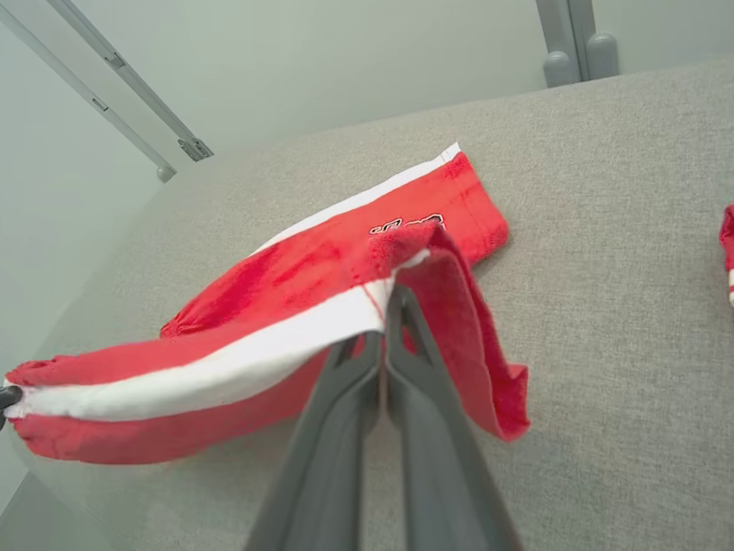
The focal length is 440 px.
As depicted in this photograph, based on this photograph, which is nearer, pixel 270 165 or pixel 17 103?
pixel 270 165

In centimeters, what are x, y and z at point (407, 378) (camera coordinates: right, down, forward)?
(0.7, 1.7, 7.6)

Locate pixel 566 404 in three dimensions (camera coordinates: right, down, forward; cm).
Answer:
(10.3, 6.7, 23.1)

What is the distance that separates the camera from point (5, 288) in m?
0.85

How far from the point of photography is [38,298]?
35.58 inches

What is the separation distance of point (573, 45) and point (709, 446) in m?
0.61

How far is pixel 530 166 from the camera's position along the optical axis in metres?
0.34

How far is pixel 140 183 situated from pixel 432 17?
0.81 meters

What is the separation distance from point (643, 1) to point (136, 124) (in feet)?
3.42

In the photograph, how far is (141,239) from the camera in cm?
69.9

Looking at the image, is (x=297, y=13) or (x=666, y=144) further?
(x=297, y=13)

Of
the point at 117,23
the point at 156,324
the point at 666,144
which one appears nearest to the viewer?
the point at 666,144

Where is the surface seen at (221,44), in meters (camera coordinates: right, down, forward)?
(-0.283, -0.448, 0.844)

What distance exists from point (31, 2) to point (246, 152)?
0.63 meters

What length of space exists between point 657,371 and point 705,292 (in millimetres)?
50

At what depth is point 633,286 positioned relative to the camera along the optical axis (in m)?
0.25

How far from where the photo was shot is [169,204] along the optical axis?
71.5 centimetres

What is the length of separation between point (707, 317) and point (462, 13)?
58.3 centimetres

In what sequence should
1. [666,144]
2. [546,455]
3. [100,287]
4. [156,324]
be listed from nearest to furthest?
[546,455] < [666,144] < [156,324] < [100,287]

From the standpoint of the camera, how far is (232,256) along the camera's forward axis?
19.41 inches

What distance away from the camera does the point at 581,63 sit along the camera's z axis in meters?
0.64

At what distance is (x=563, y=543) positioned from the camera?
0.659ft
